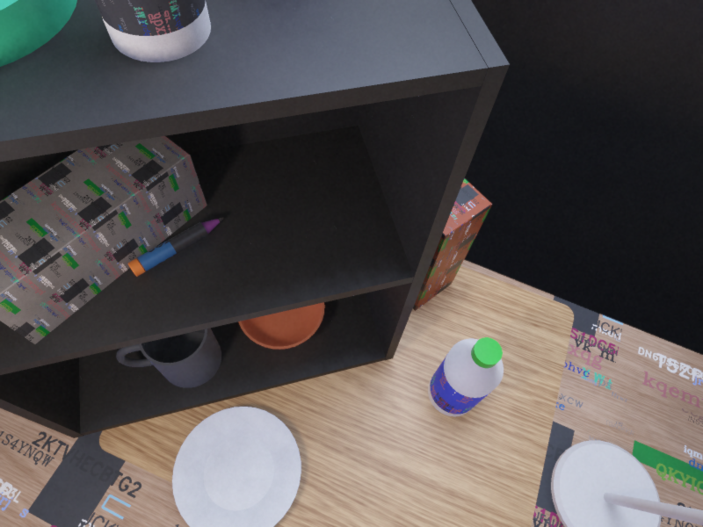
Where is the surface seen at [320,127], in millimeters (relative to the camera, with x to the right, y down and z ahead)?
(-34, -148, 549)

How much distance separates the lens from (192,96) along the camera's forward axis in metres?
0.242

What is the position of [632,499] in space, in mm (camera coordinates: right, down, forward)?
(302, 254, 540)

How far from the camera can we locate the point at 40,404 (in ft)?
1.751

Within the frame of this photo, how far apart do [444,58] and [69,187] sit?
0.316 m

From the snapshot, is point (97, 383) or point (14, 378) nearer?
point (14, 378)

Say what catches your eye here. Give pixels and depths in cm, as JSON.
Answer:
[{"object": "plate", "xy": [236, 470], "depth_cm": 61.2}, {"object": "marker", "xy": [172, 246], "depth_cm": 45.9}]

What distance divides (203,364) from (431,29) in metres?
0.474

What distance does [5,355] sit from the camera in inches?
16.41

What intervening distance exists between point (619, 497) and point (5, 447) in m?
0.729

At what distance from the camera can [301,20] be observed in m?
0.273

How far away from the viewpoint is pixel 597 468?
622 mm

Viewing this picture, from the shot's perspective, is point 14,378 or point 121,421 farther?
point 121,421

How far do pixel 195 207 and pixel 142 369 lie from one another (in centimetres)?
28.6

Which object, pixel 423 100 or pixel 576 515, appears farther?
pixel 576 515

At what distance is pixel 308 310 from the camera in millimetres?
702

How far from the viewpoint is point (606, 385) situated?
69.3 cm

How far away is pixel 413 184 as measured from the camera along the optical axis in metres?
0.419
